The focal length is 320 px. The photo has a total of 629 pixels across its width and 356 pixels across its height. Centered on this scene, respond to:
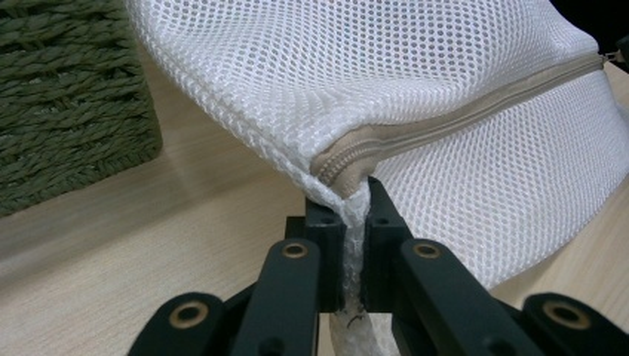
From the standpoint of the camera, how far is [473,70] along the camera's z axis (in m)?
0.153

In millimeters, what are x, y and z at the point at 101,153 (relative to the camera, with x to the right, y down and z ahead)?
(-97, -11, 146)

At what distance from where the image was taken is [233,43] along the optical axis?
125mm

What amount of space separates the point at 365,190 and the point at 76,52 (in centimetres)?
11.0

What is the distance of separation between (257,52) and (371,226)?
8.5cm

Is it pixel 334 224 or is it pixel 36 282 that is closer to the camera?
pixel 334 224

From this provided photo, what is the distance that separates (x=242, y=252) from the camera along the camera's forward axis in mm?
155

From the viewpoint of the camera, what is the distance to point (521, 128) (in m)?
0.185

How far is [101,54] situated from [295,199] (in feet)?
0.358

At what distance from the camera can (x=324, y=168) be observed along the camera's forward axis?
9.1 cm

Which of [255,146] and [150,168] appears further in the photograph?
[150,168]

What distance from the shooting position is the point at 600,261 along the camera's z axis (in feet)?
0.688

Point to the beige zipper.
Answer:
[473,111]

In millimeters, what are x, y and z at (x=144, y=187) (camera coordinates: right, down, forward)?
(-86, 5, 162)

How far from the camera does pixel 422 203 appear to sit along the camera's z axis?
143 millimetres

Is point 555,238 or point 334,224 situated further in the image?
point 555,238

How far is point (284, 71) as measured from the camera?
126 mm

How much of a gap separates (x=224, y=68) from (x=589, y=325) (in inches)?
4.52
